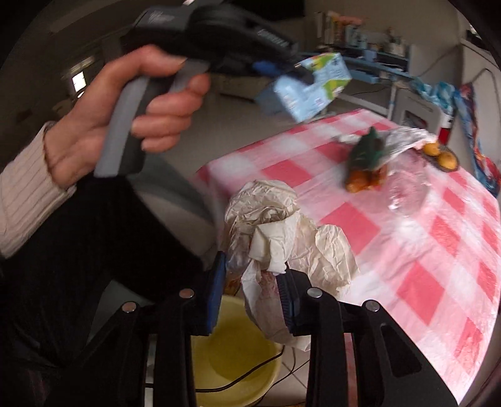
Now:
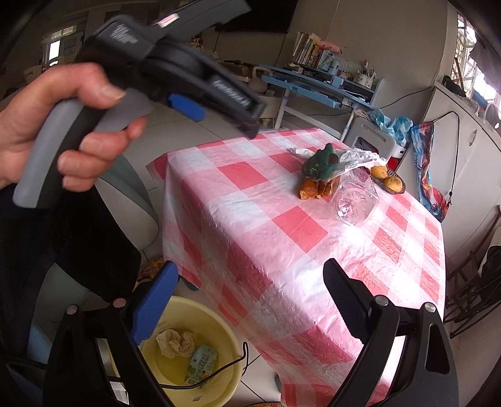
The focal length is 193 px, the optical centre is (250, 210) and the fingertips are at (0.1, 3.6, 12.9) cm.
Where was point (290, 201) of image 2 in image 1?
[339, 197]
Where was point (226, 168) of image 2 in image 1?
[269, 169]
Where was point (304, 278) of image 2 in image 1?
[353, 284]
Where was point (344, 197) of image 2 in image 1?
[395, 187]
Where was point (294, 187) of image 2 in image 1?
[342, 181]
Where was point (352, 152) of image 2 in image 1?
[398, 132]
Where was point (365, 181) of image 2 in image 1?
[416, 164]
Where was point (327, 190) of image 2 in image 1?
[377, 180]
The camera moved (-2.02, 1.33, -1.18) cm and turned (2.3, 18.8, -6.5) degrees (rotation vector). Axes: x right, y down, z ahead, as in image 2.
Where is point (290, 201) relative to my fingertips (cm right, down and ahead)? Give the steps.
Same point in image 1: (339, 197)
Lens distortion: too large to triangulate
Depth by eye ≈ 25.5 cm
Right of the camera = (x - centre x) × depth / focal length = (290 - 250) × 25.5 / 193 = 5.3 cm
Down from the camera = (y - centre y) × depth / focal length = (201 - 210) × 25.5 / 193 = -1.2 cm
From the fingertips = (right, down, depth) - fingertips = (5.3, -1.2, 25.5) - (0.1, 3.6, 12.9) = (5.2, -4.8, 12.6) cm
Would the fingertips close on that exact spot? no
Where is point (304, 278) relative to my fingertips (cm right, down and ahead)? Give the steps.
Same point in image 1: (353, 284)
Lens distortion: too large to triangulate
Depth by eye ≈ 17.3 cm
Right of the camera ≈ 5.2 cm
Down from the camera ≈ 6.6 cm
From the fingertips = (right, down, depth) - fingertips = (5.2, 6.6, 17.3) - (0.1, 3.6, 12.9) = (5.1, 3.0, 4.4) cm
Would the fingertips close on that exact spot? no
